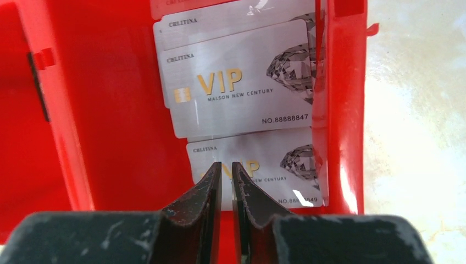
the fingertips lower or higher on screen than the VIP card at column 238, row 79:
lower
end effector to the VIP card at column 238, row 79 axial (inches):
1.3
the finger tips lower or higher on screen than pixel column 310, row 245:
higher
